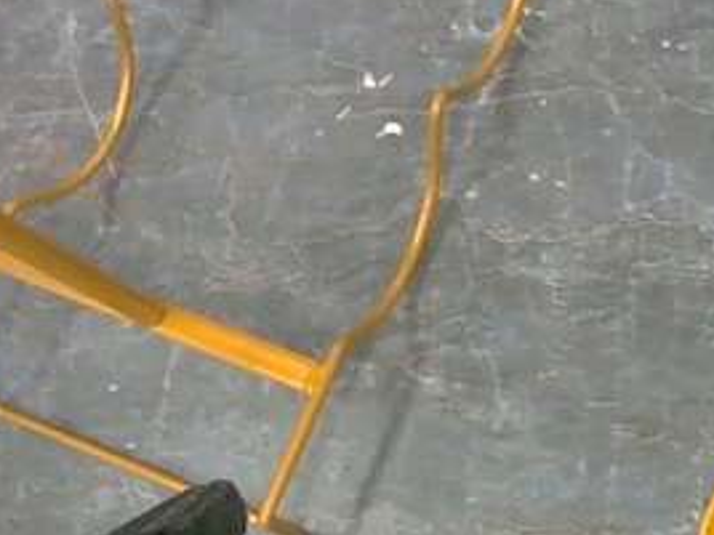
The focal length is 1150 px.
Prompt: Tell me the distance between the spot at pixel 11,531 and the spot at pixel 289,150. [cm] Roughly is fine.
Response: ~19 centimetres.

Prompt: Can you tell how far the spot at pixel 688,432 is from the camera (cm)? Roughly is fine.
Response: ~41 centimetres.

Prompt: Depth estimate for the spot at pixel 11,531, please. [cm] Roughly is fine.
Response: ~49 centimetres.

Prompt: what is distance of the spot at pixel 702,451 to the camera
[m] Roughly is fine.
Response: ~0.41 metres.

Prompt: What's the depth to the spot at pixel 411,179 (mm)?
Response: ~482 millimetres.

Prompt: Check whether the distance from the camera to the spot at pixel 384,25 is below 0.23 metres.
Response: No.

